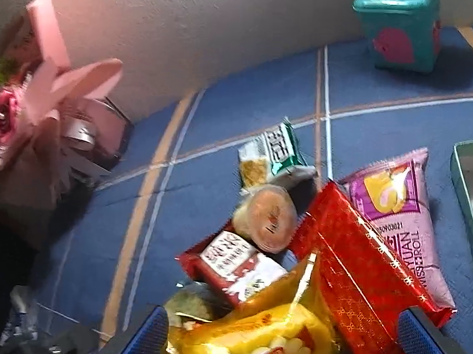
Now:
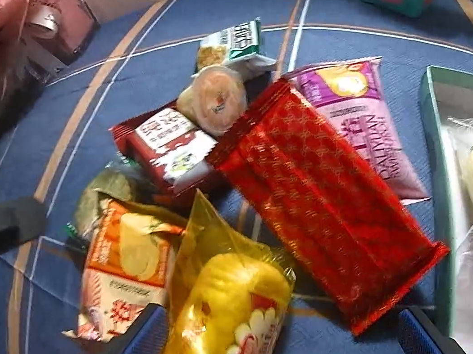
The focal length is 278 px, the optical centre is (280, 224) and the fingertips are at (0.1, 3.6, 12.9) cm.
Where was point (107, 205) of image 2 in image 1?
[191, 327]
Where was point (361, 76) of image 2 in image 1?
[401, 185]
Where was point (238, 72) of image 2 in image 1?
[283, 186]
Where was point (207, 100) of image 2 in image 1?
[261, 221]
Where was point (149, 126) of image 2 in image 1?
[213, 252]
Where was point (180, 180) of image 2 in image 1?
[254, 304]
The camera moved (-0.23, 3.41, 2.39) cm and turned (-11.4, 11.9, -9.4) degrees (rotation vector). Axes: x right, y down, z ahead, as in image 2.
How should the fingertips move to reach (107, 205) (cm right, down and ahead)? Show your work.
Same point in image 1: (191, 327)
Lens distortion: too large to triangulate
Depth by eye ≈ 12.9 cm
Right of the camera ≈ -9.3 cm
Down from the camera ≈ -1.0 cm
Offset = (right, down, depth) − fingertips = (-9.3, -1.0, 12.9) − (0.1, 3.6, 12.9) = (-9.4, -4.6, 0.0) cm
Between the fingers? no
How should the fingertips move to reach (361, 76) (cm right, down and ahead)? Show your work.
Same point in image 1: (401, 185)
Lens distortion: too large to triangulate
Depth by eye ≈ 13.4 cm
Right of the camera ≈ 4.5 cm
Down from the camera ≈ -8.3 cm
Offset = (right, down, depth) − fingertips = (4.5, -8.3, 13.4) − (0.1, 3.6, 12.9) = (4.4, -11.9, 0.5) cm
Between the fingers? no
